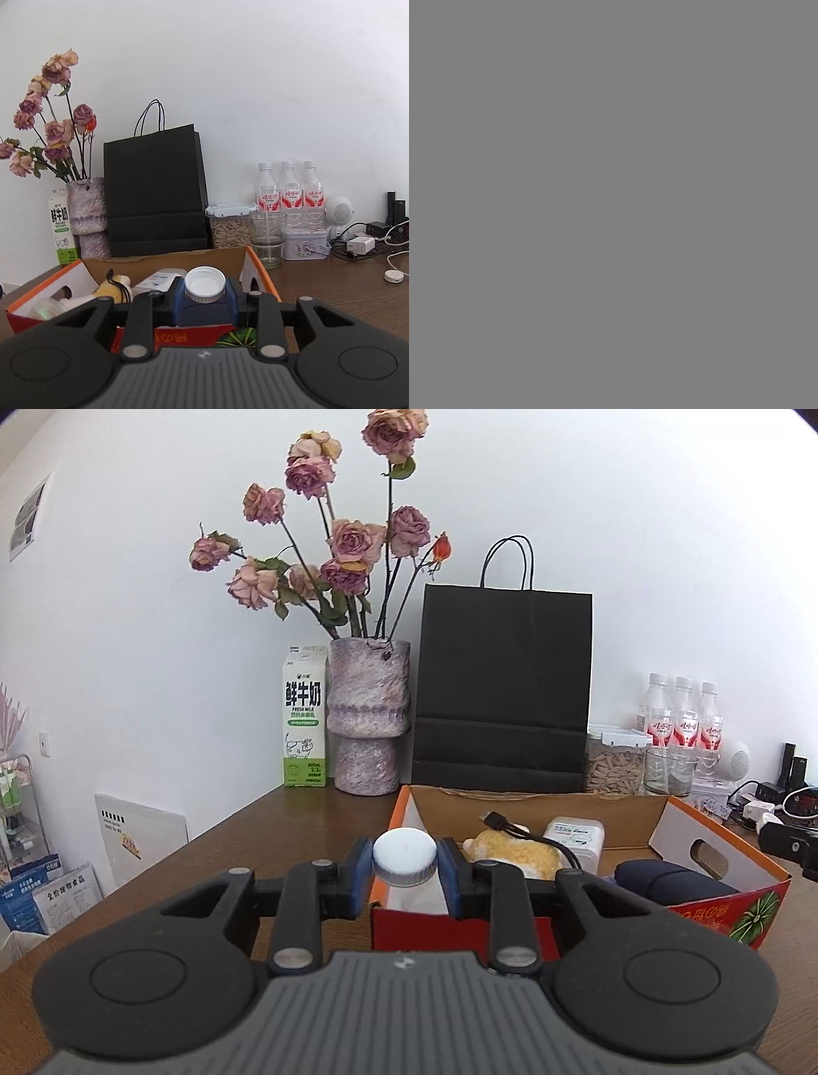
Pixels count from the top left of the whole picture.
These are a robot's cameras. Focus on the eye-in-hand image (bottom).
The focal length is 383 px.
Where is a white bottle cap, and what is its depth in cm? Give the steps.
Position in the image: (405, 862)
Edge pixels: (372, 858), (436, 858)
Span in the image = 436 - 372 = 64 px
Real span ≈ 2.2 cm
Depth = focal length × real span / span in the image = 383 × 2.2 / 64 = 13.2 cm
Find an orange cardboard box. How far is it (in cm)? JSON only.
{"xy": [716, 901], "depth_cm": 17.3}
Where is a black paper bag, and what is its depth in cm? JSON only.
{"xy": [503, 686], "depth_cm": 52.8}
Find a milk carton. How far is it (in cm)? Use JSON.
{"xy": [304, 717], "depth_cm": 60.5}
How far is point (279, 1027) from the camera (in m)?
0.04
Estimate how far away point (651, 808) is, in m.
0.39
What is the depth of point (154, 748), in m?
0.80
